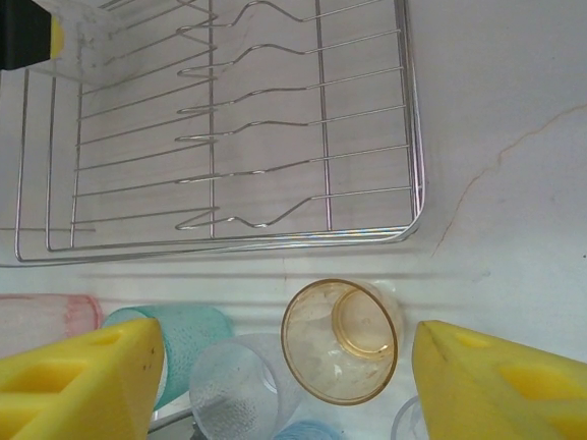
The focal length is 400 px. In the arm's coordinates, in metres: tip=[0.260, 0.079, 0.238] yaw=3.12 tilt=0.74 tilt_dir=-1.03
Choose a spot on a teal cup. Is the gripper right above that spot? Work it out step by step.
Teal cup: pixel (192, 327)
Going straight down, the gripper lands at: (420, 281)
Offset right in the image: about -0.158 m
Offset up in the image: about -0.036 m
Image right, in the arm's axes = (cos(yaw), sin(yaw)) = (cos(3.12), sin(3.12)) = (-1.000, 0.022)
Image up, in the arm's axes = (-sin(yaw), cos(yaw)) = (-0.022, -1.000)
Move = offset right * image right + offset up * image up = -0.158 * (-1.000, 0.022) + (-0.036) * (-0.022, -1.000) = (0.159, 0.033) m
Goal = tip + move = (0.260, 0.079) + (0.159, 0.033) = (0.419, 0.112) m
Distance to move = sqrt(0.159^2 + 0.033^2) = 0.162 m
Lined up (within 0.02 m)? 0.162 >= 0.02, so no
